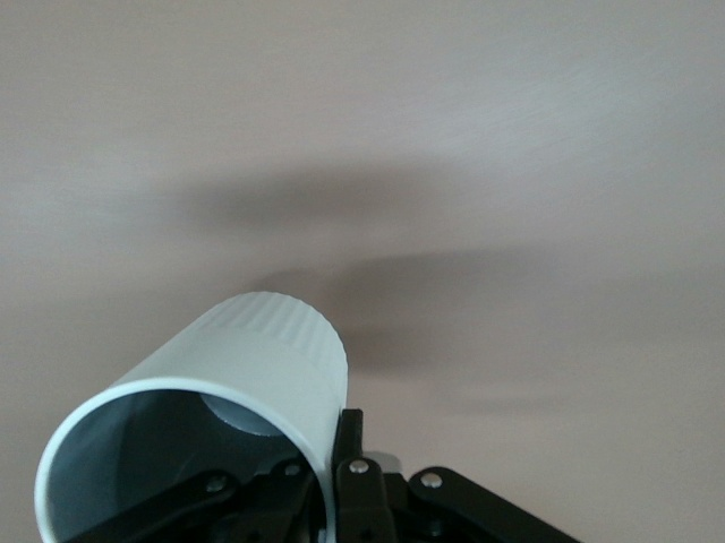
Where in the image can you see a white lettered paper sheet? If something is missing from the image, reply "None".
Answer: None
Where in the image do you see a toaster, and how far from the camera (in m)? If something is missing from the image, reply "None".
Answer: None
Camera distance of the cup at (266, 356)? If something is missing from the image, reply "None".
Answer: 0.134 metres
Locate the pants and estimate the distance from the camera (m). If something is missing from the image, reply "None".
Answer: None
Give me the direct distance from the point at (502, 329) to the point at (627, 114).
Answer: 0.127 metres
What's the distance from my viewpoint to the point at (632, 509)?
Answer: 0.270 metres
